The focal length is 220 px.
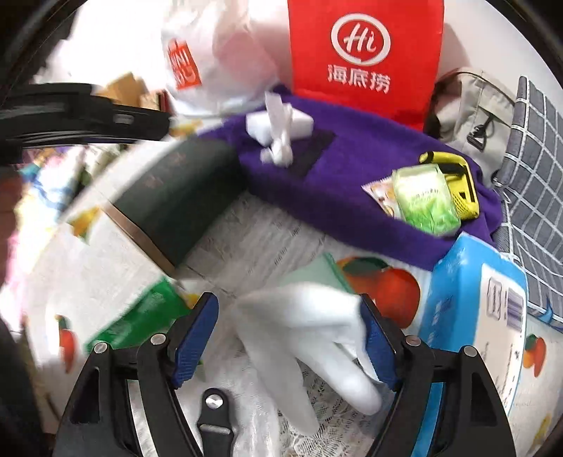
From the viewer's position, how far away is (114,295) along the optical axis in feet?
0.53

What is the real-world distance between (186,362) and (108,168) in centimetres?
43.2

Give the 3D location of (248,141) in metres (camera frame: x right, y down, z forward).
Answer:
(-0.050, -0.130, 0.265)

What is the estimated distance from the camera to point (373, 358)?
0.08 metres

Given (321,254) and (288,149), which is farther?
(288,149)

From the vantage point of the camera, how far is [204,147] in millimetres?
180

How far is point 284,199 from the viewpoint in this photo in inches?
7.81

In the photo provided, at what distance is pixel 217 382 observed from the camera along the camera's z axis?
12.5 cm

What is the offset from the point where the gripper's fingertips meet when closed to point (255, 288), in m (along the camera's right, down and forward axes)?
(-0.025, 0.003, 0.040)

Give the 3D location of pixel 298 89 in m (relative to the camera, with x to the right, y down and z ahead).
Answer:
(0.021, -0.257, 0.307)

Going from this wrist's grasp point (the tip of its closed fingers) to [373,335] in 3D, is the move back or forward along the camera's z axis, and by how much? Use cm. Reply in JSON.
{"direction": "back", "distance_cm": 4.7}

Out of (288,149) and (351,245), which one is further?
(288,149)

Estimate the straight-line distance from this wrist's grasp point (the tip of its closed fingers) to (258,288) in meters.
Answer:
0.05

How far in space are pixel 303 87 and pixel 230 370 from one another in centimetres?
39.5

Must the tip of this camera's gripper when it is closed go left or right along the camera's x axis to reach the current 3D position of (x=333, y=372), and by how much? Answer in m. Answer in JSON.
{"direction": "right", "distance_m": 0.027}

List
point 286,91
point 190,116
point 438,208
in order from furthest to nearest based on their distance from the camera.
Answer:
point 190,116
point 286,91
point 438,208

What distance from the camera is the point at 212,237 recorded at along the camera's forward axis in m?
0.20

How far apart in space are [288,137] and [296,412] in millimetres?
271

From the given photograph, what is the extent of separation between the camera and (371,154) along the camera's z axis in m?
0.26

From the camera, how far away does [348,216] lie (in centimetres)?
17.1

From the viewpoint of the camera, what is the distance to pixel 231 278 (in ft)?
0.57

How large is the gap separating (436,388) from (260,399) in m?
0.11

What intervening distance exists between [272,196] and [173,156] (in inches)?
4.17

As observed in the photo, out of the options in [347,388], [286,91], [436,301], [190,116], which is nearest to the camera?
[347,388]

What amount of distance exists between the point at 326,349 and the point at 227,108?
0.38m

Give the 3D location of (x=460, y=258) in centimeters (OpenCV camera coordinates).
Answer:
(11.9, 1.3, 11.3)
